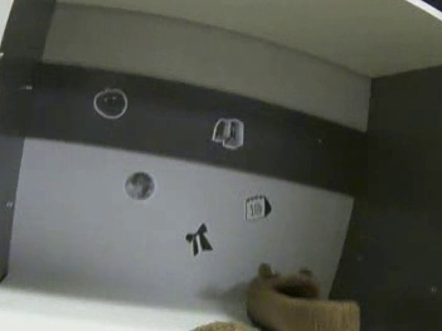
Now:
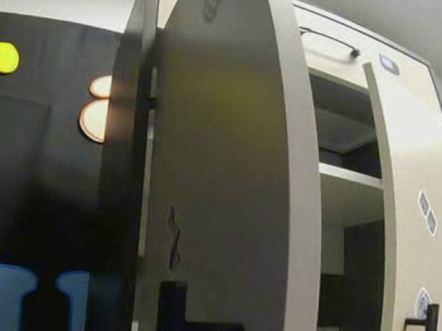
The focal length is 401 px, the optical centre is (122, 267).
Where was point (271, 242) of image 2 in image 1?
moved
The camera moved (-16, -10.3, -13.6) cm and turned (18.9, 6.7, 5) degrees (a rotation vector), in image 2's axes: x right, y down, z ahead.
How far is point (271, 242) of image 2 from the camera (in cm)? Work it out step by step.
Same point in image 1: it moved, so can't triangulate
Estimated depth ~ 14.9 cm
